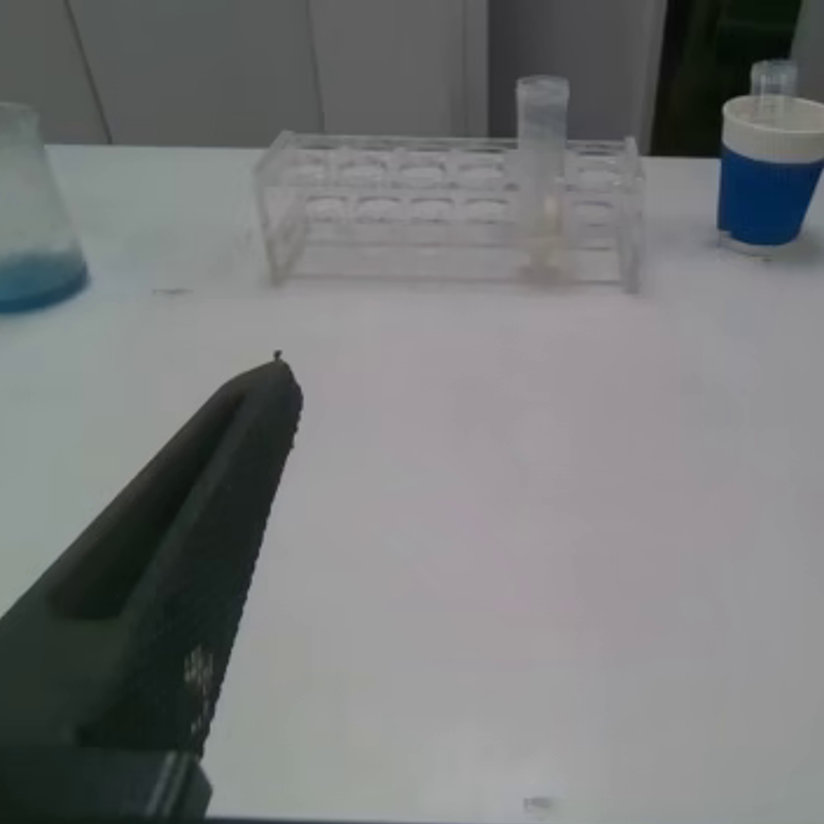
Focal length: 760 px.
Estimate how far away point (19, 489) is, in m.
0.345
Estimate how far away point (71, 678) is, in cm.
6.8
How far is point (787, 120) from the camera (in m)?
0.517
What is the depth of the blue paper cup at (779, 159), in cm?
51.0
